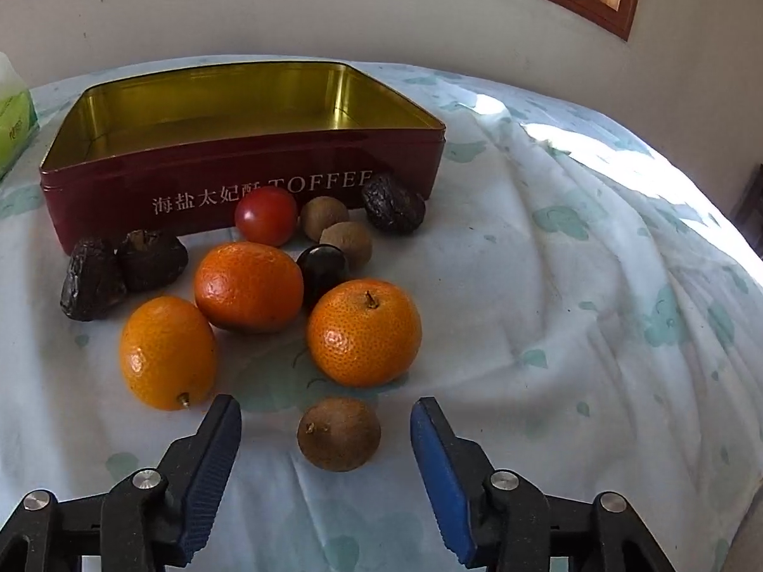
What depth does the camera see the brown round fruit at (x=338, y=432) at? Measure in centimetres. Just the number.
11.0
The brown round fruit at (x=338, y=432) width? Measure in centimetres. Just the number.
2.5
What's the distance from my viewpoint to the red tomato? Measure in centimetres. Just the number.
18.0
